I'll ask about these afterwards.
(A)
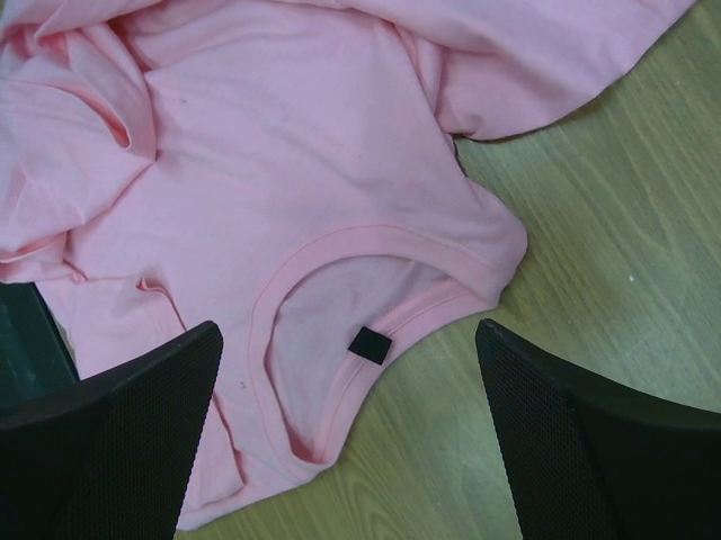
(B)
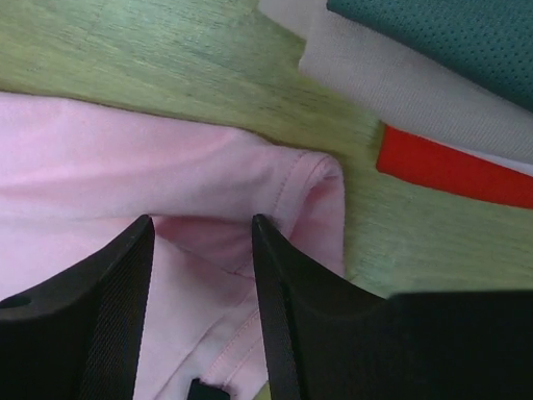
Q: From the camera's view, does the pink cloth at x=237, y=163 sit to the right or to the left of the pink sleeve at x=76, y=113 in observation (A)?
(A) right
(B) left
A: A
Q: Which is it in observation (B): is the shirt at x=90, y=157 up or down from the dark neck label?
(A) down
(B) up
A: B
